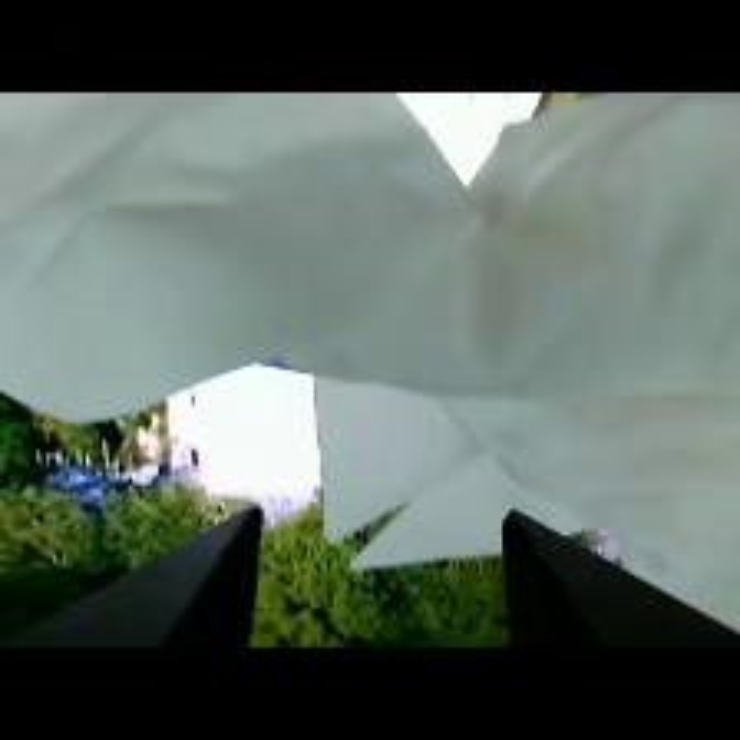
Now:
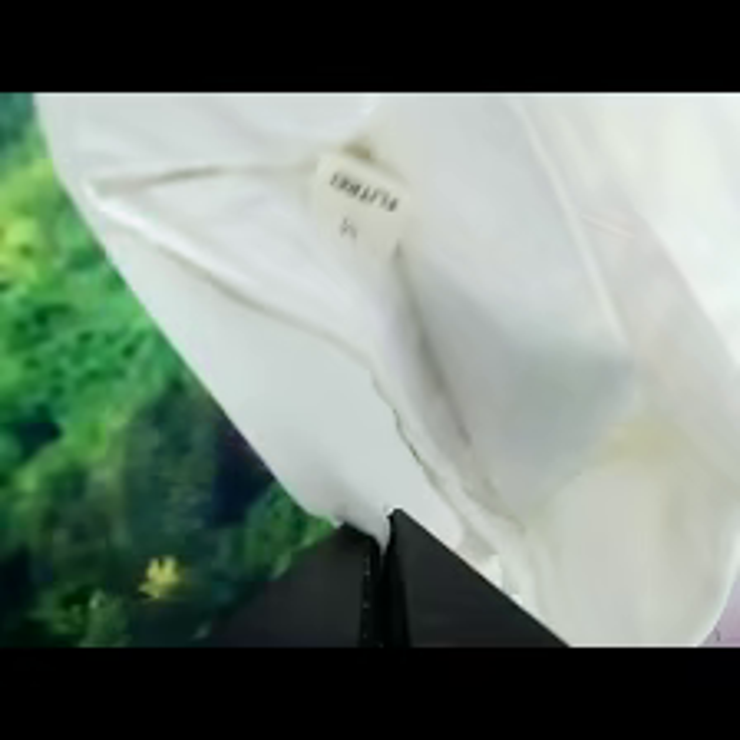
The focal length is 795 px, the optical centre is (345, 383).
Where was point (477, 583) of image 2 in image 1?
on the gripper
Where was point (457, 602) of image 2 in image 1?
on the gripper
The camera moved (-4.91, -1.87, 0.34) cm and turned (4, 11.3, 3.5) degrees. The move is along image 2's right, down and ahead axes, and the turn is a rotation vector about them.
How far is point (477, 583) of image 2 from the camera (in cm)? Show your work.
Same point in image 1: it moves with the camera, so can't triangulate
Depth ≈ 11.8 cm
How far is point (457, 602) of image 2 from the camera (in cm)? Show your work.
Same point in image 1: it moves with the camera, so can't triangulate
Depth ≈ 11.0 cm
